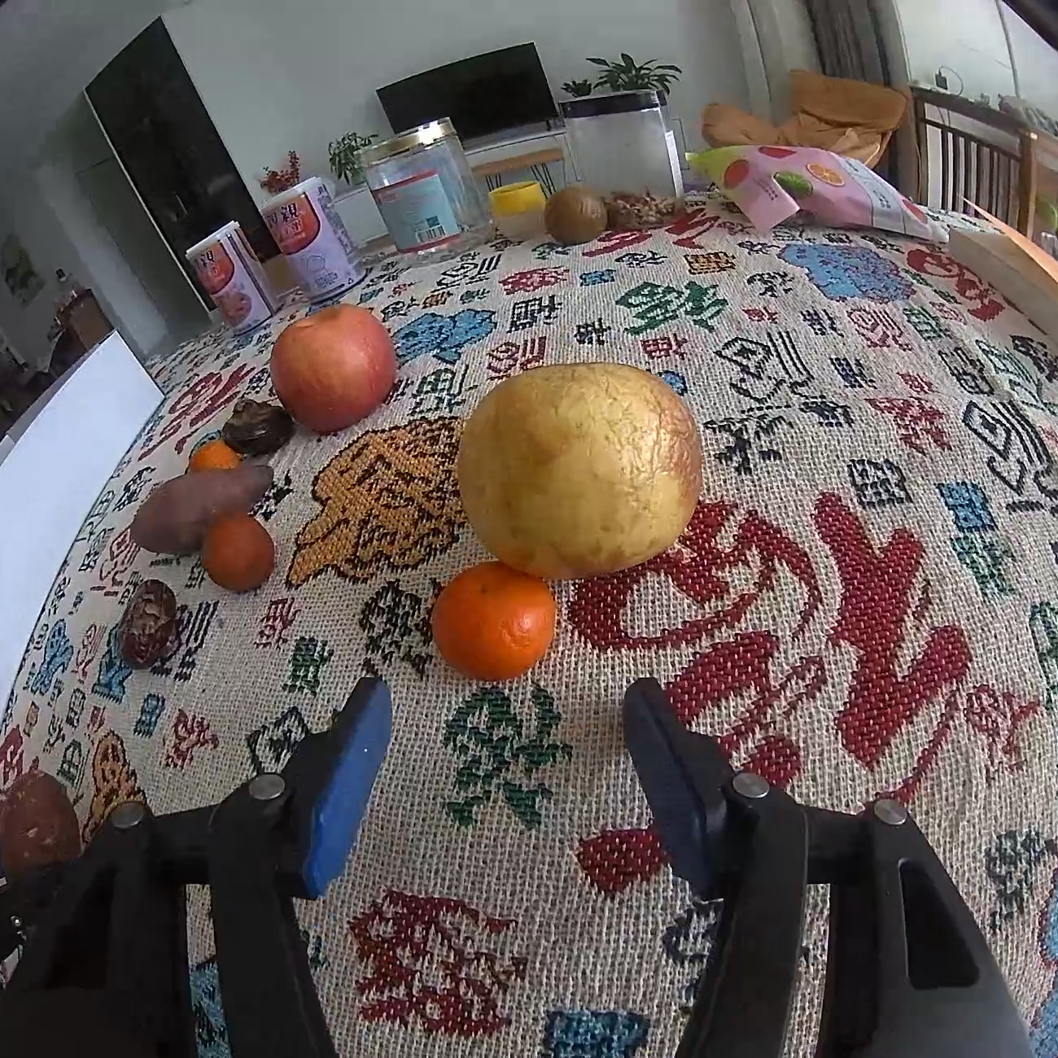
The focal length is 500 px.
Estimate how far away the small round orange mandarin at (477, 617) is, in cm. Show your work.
Actual size: about 3.3 cm
Opposite edges: (436, 600), (550, 647)
Apparent size = sqrt((550 - 436)^2 + (647 - 600)^2) = 123 px
Distance from the camera = focal length * actual size / apparent size = 500 * 3.3 / 123 = 13.4 cm
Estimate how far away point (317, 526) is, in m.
0.203
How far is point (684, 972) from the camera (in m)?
0.080
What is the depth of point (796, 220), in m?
0.266
